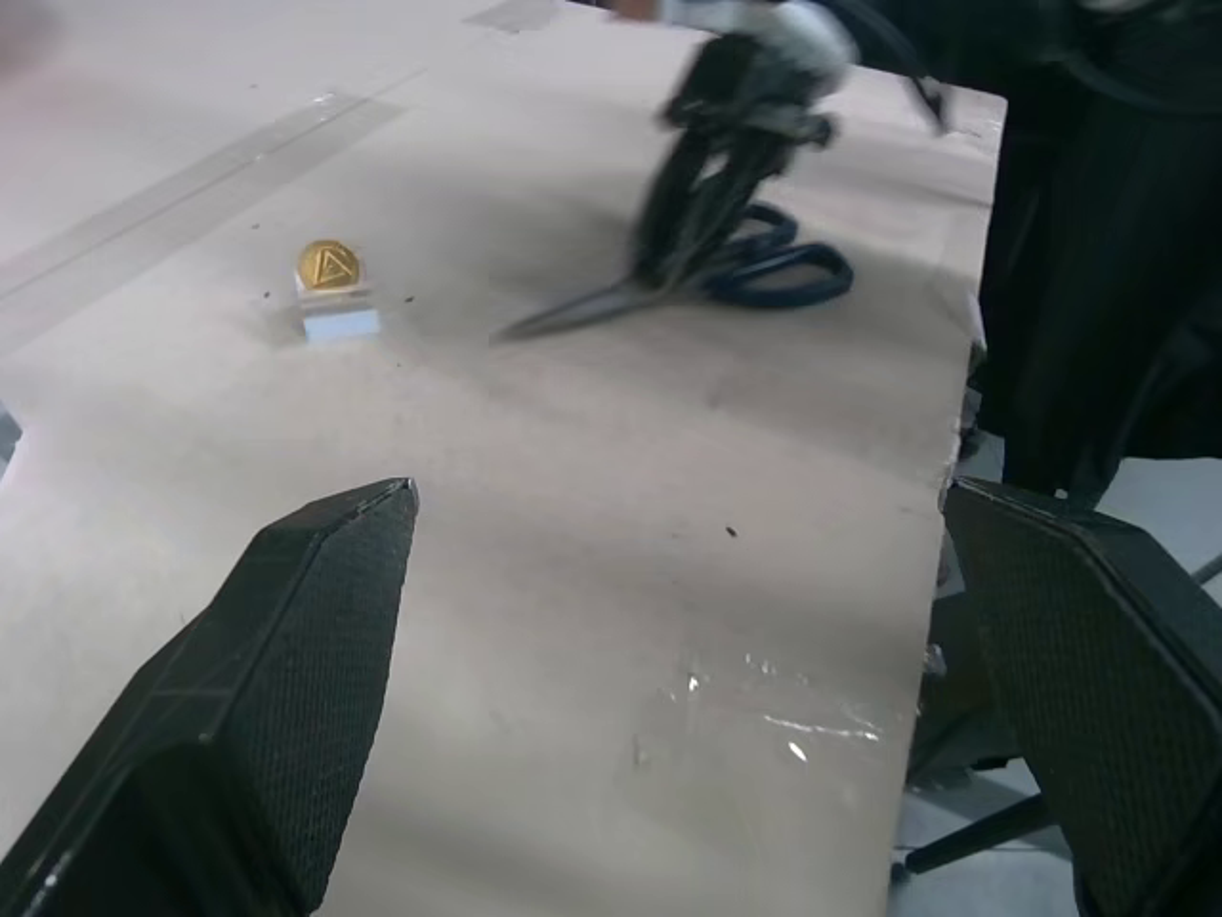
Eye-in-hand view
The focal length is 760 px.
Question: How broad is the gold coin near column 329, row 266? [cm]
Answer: 2.3 cm

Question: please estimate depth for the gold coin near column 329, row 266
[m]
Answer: Approximately 0.296 m.

